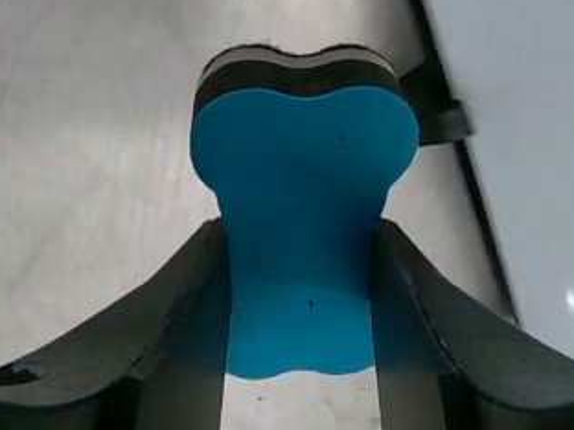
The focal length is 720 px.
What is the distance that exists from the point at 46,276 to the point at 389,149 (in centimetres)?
16.5

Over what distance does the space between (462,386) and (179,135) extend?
0.187 meters

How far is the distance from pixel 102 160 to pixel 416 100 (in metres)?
0.105

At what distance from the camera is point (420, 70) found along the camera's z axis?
0.242 metres

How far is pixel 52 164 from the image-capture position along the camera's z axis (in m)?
0.236

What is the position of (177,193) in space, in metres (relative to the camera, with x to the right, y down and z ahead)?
(-0.038, -0.008, 0.253)

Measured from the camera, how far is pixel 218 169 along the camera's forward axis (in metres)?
0.131

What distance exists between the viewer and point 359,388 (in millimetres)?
321

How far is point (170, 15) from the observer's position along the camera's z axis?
0.726 feet

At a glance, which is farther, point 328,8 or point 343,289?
point 328,8

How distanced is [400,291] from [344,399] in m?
0.227

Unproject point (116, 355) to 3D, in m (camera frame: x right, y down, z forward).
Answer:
(-0.019, 0.015, 0.082)

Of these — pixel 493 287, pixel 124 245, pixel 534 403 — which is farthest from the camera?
pixel 493 287

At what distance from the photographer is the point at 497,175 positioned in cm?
24.3

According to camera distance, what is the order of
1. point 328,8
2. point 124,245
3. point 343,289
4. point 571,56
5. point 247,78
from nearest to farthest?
1. point 247,78
2. point 343,289
3. point 571,56
4. point 328,8
5. point 124,245

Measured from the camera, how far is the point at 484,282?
307mm

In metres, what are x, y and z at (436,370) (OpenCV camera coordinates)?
(0.016, 0.016, 0.076)

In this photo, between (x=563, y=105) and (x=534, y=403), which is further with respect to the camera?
(x=563, y=105)

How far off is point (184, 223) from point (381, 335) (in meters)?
0.148

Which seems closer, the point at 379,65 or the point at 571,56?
the point at 379,65

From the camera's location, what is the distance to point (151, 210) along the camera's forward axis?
0.253 m

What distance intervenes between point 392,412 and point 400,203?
0.576ft

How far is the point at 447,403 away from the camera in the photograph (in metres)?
0.065
